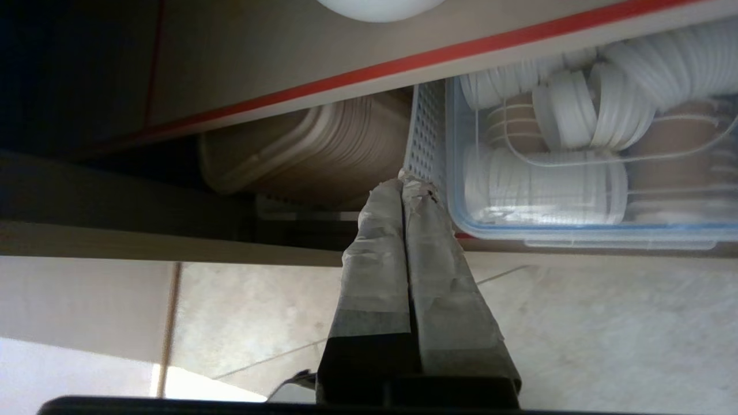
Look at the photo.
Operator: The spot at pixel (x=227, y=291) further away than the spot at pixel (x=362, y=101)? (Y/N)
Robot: Y
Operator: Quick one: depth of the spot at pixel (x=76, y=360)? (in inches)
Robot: 35.4in.
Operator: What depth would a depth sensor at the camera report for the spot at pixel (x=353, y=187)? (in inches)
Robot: Approximately 20.9in.
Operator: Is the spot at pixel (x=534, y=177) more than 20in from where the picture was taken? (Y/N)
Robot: N
